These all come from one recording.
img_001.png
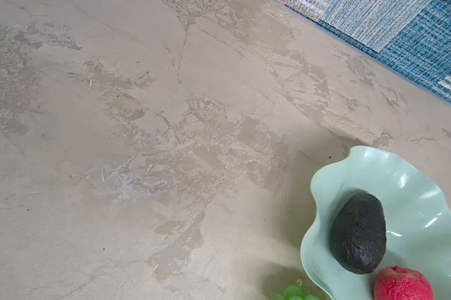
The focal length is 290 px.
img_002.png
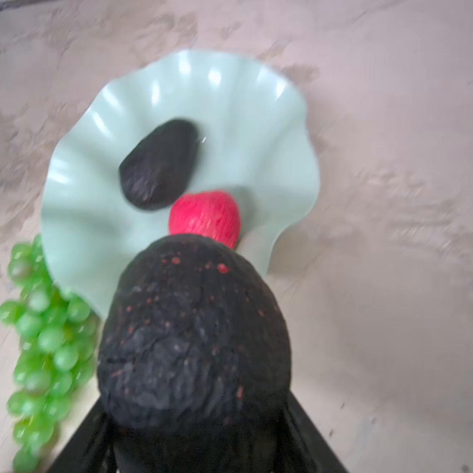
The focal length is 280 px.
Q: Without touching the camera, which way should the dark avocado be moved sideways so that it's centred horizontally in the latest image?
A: right
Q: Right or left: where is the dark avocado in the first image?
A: right
